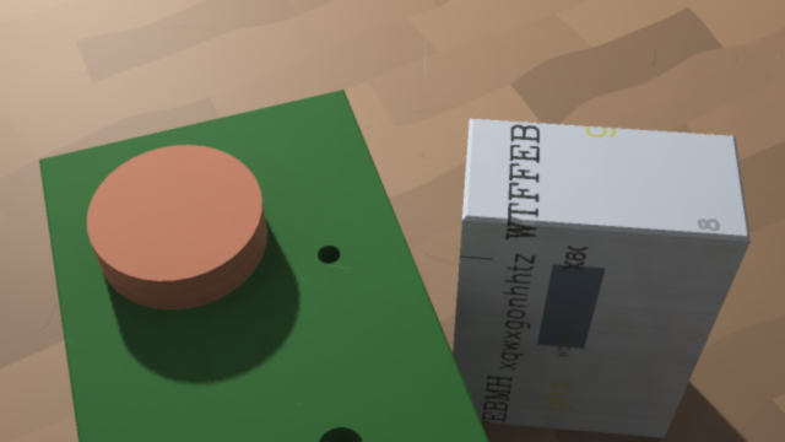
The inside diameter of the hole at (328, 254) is 0.5 cm.
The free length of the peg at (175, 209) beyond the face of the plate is 1.1 cm.
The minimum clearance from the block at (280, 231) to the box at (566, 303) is 0.8 cm.
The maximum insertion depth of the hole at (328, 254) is 0.6 cm.
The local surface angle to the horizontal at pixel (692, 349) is 90 degrees.
